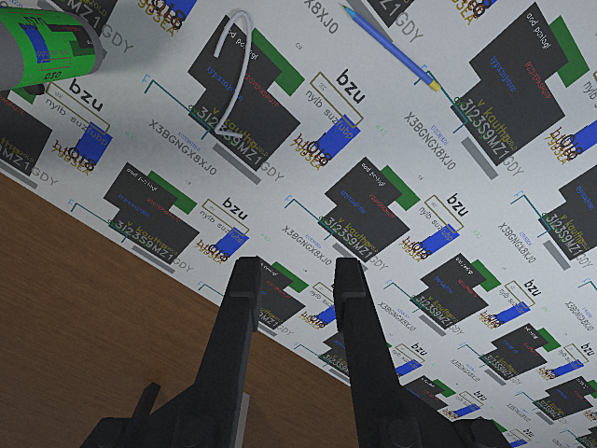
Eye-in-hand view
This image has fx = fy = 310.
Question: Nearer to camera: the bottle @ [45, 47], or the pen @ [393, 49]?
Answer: bottle

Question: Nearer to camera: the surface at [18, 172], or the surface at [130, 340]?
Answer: surface at [18, 172]

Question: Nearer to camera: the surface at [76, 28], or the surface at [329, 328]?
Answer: surface at [76, 28]

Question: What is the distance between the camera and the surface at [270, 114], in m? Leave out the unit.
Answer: 0.358

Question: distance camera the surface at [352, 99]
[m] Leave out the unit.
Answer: 0.347

